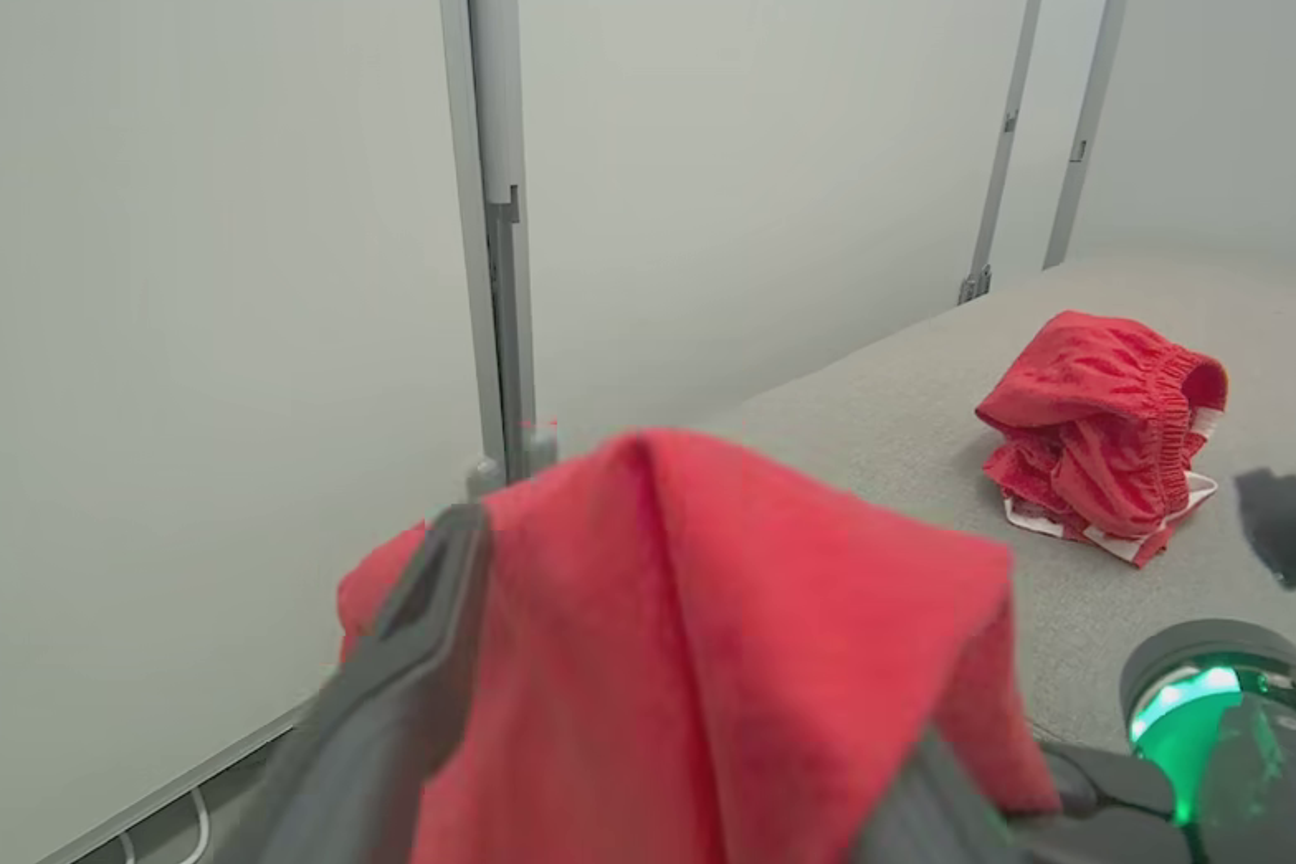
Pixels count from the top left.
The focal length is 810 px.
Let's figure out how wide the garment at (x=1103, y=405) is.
around 11.6 centimeters
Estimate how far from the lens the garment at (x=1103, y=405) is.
around 43.1 centimeters
